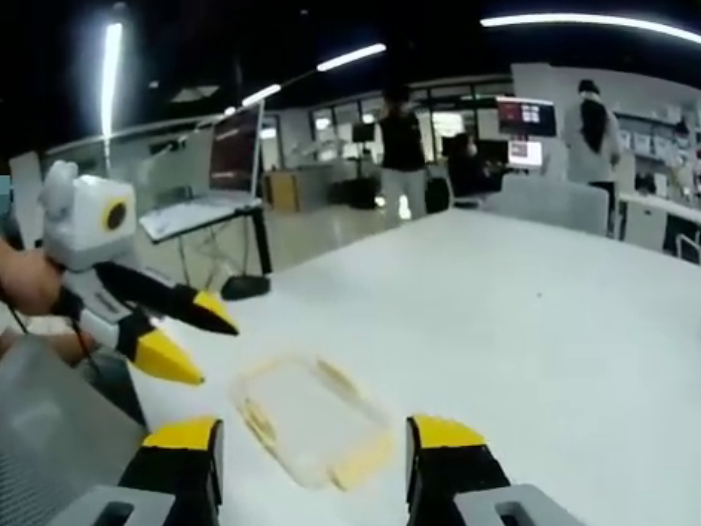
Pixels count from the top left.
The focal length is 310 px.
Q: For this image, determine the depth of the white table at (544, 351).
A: 363 millimetres
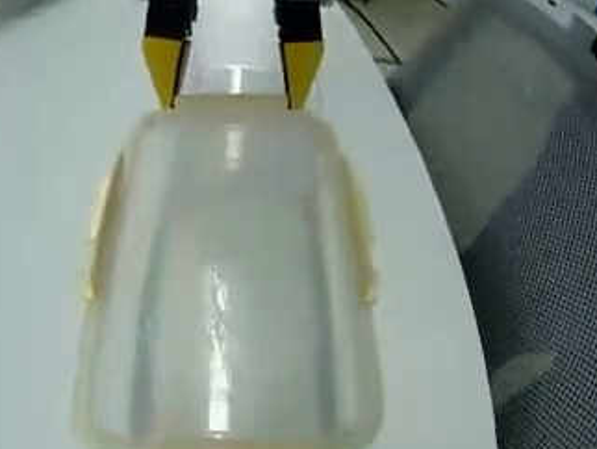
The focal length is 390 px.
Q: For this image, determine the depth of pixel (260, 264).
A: 205 millimetres
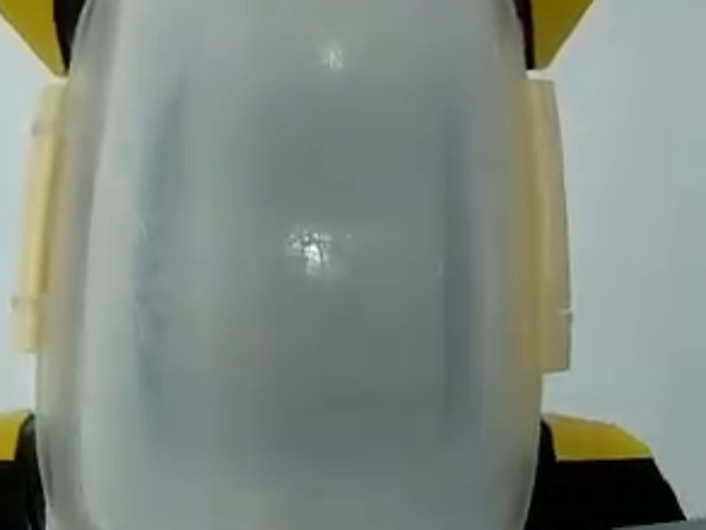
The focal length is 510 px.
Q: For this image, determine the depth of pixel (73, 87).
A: 129 millimetres
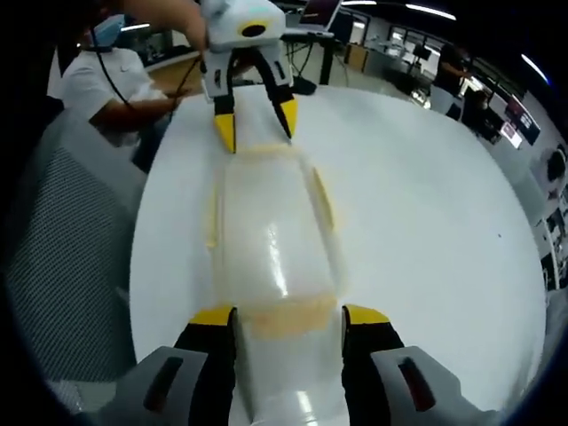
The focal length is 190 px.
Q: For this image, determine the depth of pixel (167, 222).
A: 170 millimetres
